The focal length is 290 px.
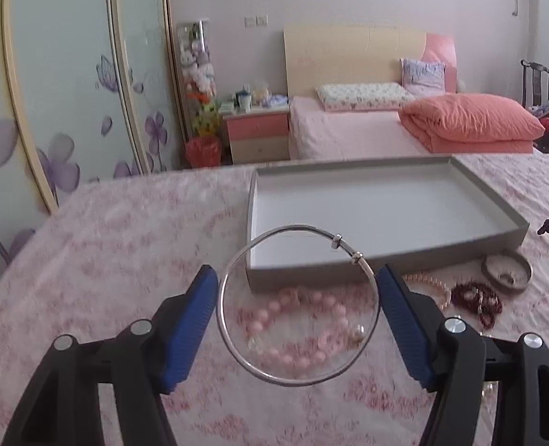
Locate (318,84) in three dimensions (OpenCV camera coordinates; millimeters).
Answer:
(332, -1069, 2041)

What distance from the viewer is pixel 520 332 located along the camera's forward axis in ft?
0.594

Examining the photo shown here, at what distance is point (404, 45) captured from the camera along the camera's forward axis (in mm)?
1838

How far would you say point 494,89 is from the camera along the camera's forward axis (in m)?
2.032

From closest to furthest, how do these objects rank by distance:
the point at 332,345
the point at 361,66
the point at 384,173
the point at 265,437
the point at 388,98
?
the point at 265,437, the point at 332,345, the point at 384,173, the point at 388,98, the point at 361,66

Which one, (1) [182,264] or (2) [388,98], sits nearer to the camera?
(1) [182,264]

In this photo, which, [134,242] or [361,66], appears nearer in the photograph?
[134,242]

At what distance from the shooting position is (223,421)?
174mm

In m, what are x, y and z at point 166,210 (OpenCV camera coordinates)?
(-0.163, -0.017, 0.417)

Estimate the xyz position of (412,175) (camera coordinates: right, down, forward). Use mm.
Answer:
(219, -73, 421)

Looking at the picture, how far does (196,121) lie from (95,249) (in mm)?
1941

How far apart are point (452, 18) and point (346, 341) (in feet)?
9.163

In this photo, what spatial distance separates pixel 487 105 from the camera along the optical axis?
1.056m

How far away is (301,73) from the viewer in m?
2.000

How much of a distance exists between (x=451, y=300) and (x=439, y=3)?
266.7 cm

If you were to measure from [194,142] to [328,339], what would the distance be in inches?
80.43

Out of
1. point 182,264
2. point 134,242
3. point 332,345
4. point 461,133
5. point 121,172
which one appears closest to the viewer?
point 332,345

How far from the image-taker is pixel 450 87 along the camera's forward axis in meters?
1.945

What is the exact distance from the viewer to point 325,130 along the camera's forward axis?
150.7 centimetres

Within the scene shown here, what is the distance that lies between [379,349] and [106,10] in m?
1.687

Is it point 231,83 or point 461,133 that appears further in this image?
point 231,83

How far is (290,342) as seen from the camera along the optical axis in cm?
22.8

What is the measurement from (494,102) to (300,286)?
1508 mm
